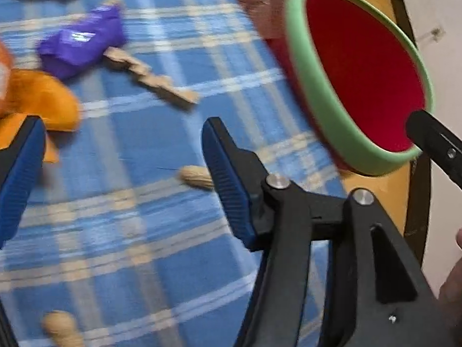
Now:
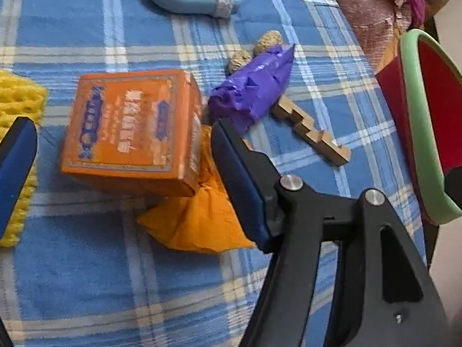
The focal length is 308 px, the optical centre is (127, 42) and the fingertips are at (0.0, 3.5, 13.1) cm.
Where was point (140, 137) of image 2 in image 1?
out of view
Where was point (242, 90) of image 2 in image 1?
[53, 40]
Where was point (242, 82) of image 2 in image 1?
[55, 35]
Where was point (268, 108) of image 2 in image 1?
[95, 58]
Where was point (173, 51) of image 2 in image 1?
[20, 24]
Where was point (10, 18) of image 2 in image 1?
out of view
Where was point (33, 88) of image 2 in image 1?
out of view
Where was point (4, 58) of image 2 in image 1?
out of view
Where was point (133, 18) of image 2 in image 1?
out of view
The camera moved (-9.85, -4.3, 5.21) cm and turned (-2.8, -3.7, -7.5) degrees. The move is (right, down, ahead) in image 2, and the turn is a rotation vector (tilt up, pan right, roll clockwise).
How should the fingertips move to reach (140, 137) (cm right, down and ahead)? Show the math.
In image 1: out of view, so can't triangulate
Estimated depth ≈ 10.6 cm
Right of the camera = (x - centre x) × depth / focal length = (140 - 127) × 10.6 / 308 = 0.4 cm
Down from the camera = (y - centre y) × depth / focal length = (137 - 42) × 10.6 / 308 = 3.3 cm
From the fingertips = (right, down, depth) - fingertips = (0.4, 3.3, 10.6) - (0.0, 3.5, 13.1) = (0.4, -0.2, -2.5) cm
Between the fingers? yes
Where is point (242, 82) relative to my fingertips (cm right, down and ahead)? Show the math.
In image 1: (55, 35)
Lens distortion: small
Without the rotation = (55, 35) rotated by (2.8, 3.7, 7.5) degrees = (78, 12)
Disparity in x = 78 - 242 = -164 px
Pixels from centre = 78 - 127 = -49 px
Depth = (focal length × move right - pixels from centre × move ahead) / disparity = (308 × (-9.85) - (-49) × 5.21) / (-164) = (-3033.8 - (-255.29)) / (-164) = -2778.51 / (-164) = 16.9 cm
Right of the camera ≈ 6.7 cm
Down from the camera ≈ 2.3 cm
From the fingertips = (right, down, depth) - fingertips = (6.7, 2.3, 16.9) - (0.0, 3.5, 13.1) = (6.7, -1.2, 3.8) cm
Between the fingers? no
